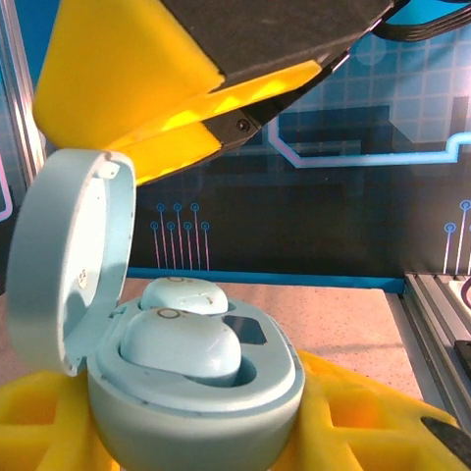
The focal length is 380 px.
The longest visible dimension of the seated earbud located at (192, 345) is 2.2 cm.
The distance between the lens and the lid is 6.1 cm.
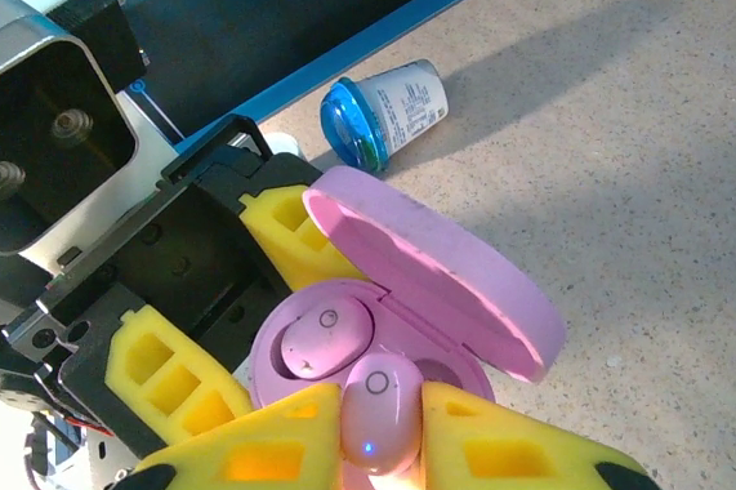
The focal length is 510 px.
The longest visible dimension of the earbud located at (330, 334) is 2.1 cm.
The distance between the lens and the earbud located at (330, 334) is 10.9 cm.
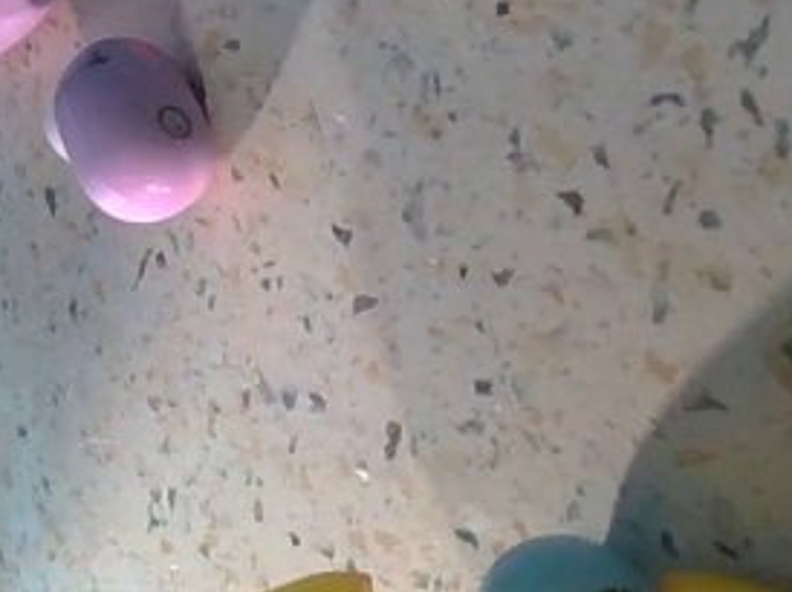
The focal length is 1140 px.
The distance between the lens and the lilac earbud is 12.3 cm.
